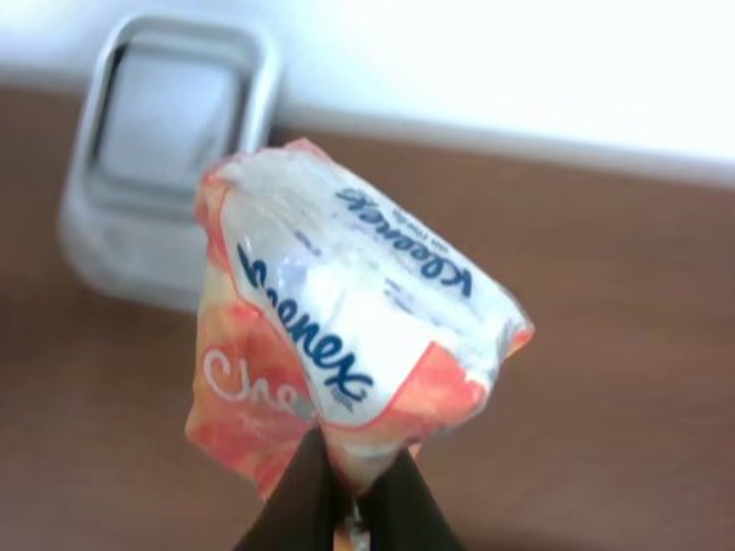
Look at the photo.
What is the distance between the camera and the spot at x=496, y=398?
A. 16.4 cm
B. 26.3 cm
B. 26.3 cm
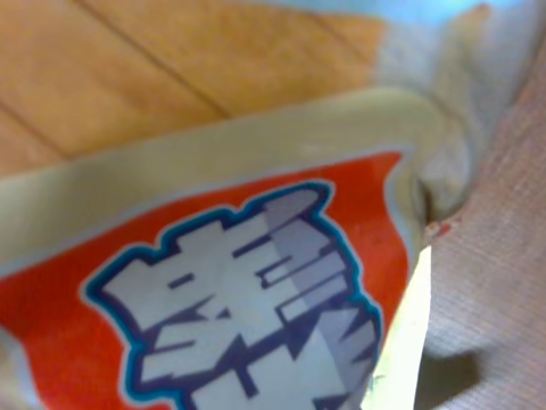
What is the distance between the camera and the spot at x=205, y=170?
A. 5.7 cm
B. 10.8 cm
B. 10.8 cm
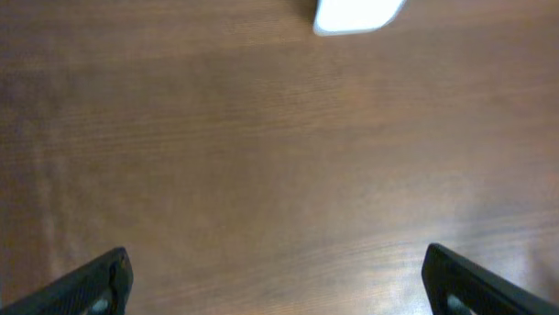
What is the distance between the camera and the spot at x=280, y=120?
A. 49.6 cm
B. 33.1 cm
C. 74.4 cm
B. 33.1 cm
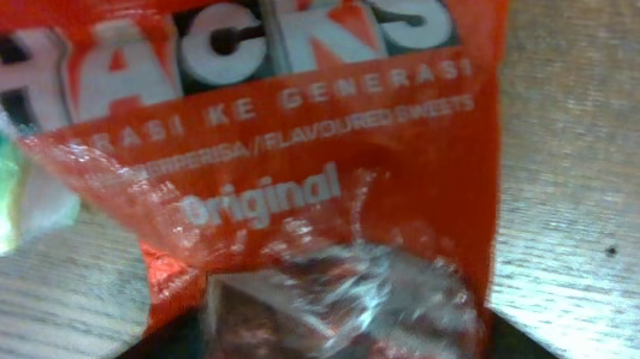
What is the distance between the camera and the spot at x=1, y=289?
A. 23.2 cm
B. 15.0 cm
B. 15.0 cm
